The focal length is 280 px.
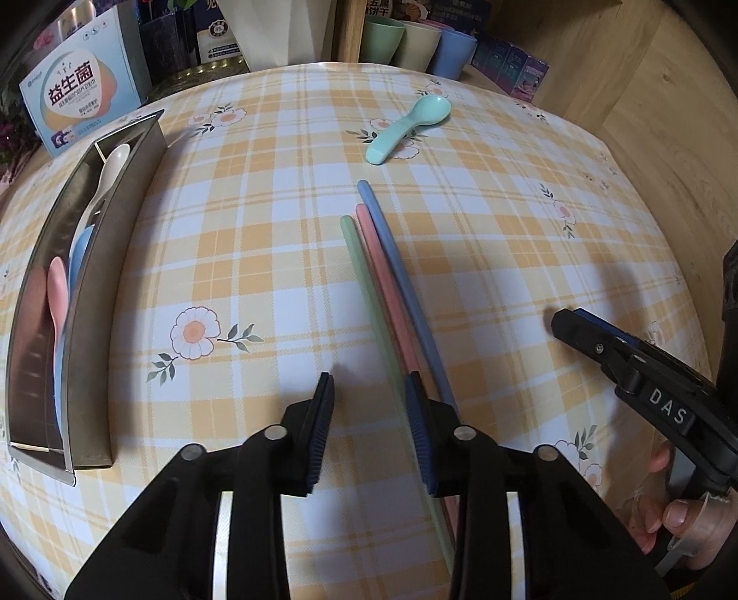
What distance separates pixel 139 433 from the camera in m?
0.104

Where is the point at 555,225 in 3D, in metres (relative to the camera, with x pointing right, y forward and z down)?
(0.171, 0.209, -0.074)

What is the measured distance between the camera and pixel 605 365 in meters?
0.108

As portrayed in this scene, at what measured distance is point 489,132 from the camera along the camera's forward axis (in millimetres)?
262

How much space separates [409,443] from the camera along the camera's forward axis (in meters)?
0.125

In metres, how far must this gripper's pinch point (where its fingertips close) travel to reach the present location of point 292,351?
0.039

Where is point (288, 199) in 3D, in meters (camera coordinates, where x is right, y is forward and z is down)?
(-0.053, 0.176, -0.072)

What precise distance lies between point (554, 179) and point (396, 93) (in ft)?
0.689

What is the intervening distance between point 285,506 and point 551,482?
0.112 m

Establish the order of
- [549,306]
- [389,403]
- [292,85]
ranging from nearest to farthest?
[389,403] < [549,306] < [292,85]

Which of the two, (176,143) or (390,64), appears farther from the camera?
(390,64)

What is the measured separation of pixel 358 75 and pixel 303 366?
13.64 inches

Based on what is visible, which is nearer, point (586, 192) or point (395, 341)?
point (395, 341)

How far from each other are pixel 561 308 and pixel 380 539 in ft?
0.614

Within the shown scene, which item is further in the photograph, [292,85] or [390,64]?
[390,64]

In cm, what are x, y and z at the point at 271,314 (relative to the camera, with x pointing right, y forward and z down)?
(-5.0, 14.2, 0.4)

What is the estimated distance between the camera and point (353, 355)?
139 millimetres

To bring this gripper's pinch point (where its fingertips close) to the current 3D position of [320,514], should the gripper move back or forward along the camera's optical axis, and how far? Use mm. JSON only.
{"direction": "back", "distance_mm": 26}

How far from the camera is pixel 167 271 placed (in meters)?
0.144

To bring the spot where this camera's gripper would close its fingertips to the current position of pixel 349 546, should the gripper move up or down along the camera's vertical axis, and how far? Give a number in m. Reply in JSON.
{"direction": "down", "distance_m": 0.079}

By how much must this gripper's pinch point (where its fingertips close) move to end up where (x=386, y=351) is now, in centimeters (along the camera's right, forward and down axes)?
(1.0, 1.2, -1.2)

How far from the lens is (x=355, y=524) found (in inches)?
4.13

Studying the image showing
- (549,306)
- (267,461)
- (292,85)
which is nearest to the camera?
(267,461)

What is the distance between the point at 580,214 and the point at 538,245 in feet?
0.356

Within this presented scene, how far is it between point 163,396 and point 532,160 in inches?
15.37

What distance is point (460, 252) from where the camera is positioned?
0.576 feet

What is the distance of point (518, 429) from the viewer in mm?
133
